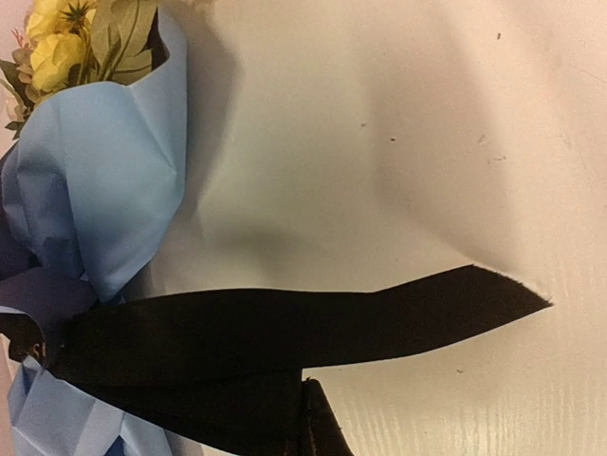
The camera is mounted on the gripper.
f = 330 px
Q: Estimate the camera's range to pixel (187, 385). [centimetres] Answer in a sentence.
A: The estimated depth of pixel (187, 385) from the camera is 9.6 centimetres.
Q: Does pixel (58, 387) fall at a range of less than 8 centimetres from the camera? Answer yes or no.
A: No.
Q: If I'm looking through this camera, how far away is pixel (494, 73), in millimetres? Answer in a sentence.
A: Pixel (494, 73) sits 97 millimetres from the camera.
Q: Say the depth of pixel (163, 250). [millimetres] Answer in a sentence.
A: The distance from the camera to pixel (163, 250) is 174 millimetres.
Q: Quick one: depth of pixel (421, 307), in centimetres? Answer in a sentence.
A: Seen from the camera, pixel (421, 307) lies at a depth of 10.9 centimetres.
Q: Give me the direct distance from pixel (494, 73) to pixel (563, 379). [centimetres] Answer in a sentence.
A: The 3D distance between pixel (494, 73) and pixel (563, 379) comes to 11.6 centimetres.
